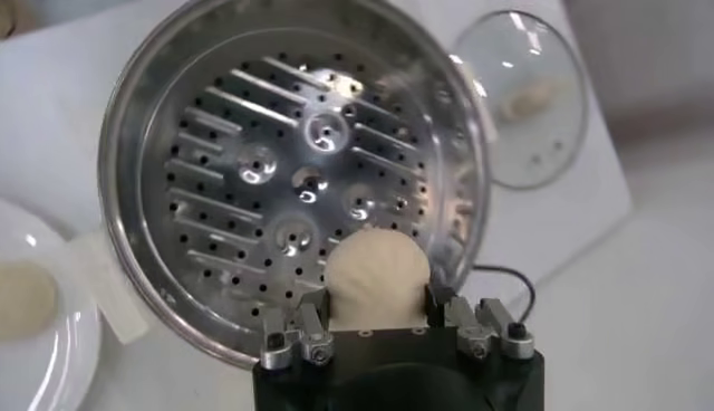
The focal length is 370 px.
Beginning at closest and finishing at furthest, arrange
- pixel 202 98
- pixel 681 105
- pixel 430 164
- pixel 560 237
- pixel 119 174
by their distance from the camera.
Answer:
1. pixel 119 174
2. pixel 202 98
3. pixel 430 164
4. pixel 560 237
5. pixel 681 105

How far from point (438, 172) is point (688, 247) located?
41.5 centimetres

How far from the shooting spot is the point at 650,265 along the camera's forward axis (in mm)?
516

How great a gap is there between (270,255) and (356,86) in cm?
18.1

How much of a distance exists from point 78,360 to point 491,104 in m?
0.629

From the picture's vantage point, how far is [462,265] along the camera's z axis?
12.39 inches

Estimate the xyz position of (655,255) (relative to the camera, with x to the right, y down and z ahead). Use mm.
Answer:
(431, 62, 530)

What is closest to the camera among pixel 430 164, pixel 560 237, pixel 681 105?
pixel 430 164

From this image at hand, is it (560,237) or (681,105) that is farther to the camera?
(681,105)

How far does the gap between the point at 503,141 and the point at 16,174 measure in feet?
2.039

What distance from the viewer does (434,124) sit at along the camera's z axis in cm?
37.0

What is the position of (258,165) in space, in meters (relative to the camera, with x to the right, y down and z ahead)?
(-0.092, -0.042, 0.331)

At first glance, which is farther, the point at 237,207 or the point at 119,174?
the point at 237,207

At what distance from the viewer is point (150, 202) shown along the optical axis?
0.297m

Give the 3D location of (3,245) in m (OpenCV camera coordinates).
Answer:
(-0.372, 0.034, 0.381)

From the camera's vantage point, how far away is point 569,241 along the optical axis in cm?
62.2

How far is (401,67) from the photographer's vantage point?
34.6 cm

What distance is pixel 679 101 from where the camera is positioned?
809 millimetres

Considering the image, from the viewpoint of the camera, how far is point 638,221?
0.634 metres

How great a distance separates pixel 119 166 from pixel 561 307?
1.810ft

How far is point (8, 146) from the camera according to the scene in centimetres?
38.6

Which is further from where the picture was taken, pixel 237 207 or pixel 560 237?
pixel 560 237

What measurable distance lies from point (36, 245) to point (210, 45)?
11.61 inches
